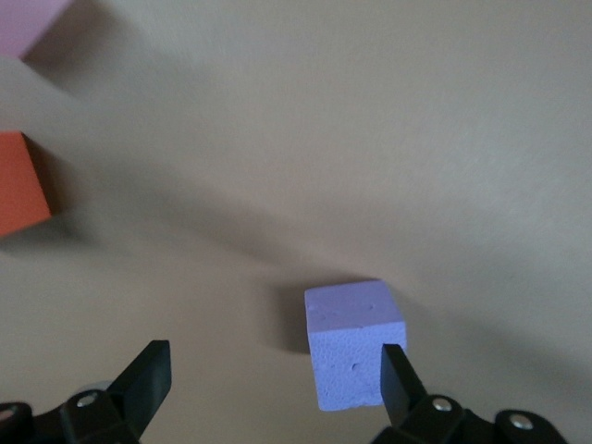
With zero at the image's left edge, would a horizontal ruler reading at the orange block at 23,203 exceed one at the purple block at 352,318? no
Hauling the orange block at 23,203 over to the purple block at 352,318, which side of the orange block at 23,203 is the leading side, left or right? right
